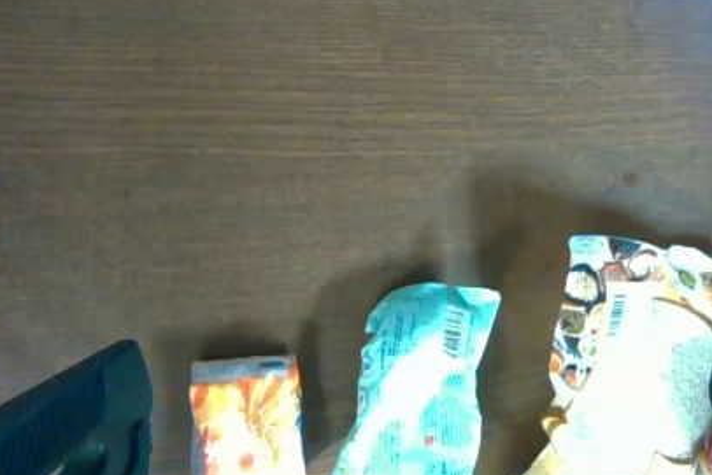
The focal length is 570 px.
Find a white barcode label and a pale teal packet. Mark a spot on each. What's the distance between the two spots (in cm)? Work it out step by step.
White barcode label: pixel (455, 314), depth ≈ 29.0 cm
Pale teal packet: pixel (416, 432), depth ≈ 28.8 cm
Gap across the image ≈ 6.3 cm
Depth gap = 29.0 - 28.8 = 0.2 cm
Straight-line distance = √(gap across the image² + depth gap²) = √(6.3² + 0.2²) = 6.3 cm
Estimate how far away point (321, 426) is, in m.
0.313
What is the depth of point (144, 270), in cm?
28.9
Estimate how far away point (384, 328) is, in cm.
29.1
